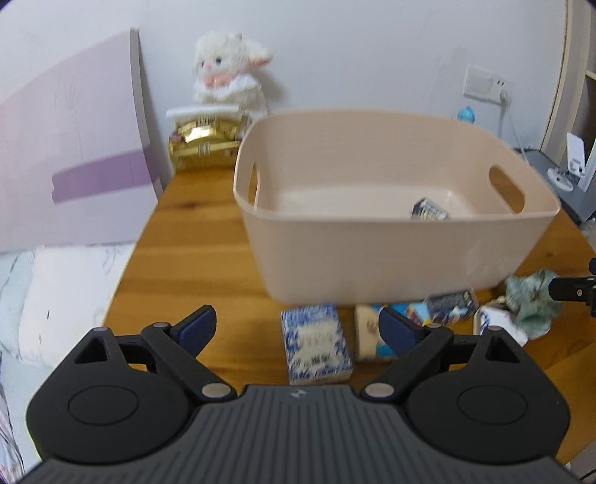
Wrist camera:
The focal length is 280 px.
how far away is the gold tissue pack at <203, 144> from the camera in this shot Answer: 0.416 metres
Between the small dark pack at <431, 211> and the dark packet at <451, 304>, how far is it? Answer: 0.128 metres
Work out how far the beige plastic bin at <392, 239> is from the colourful box at <369, 332>. Answer: 0.084 metres
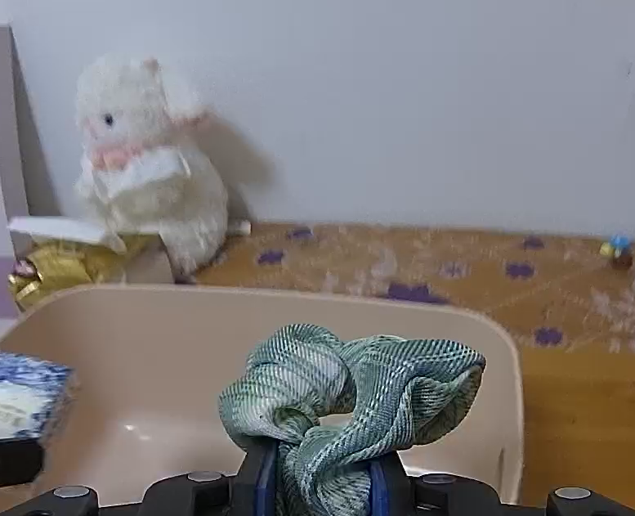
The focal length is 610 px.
how far away is the surface at <398, 140> from the camera in this shot Answer: 0.615 metres
Between the surface at <122, 370> and the surface at <440, 401>, how far is it? Answer: 0.322 metres
Work out how far the surface at <480, 228> is from the surface at <579, 307>. Answer: 0.167 metres
